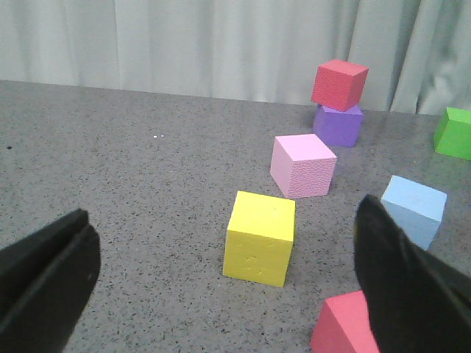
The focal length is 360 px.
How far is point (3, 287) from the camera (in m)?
0.06
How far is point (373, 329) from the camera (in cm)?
9.1
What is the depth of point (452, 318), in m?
0.07
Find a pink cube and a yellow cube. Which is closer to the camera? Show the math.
Pink cube: pixel (303, 162), depth: about 44.2 cm
Yellow cube: pixel (260, 228), depth: about 32.8 cm
Compare the depths: 32.8 < 44.2
Answer: yellow cube
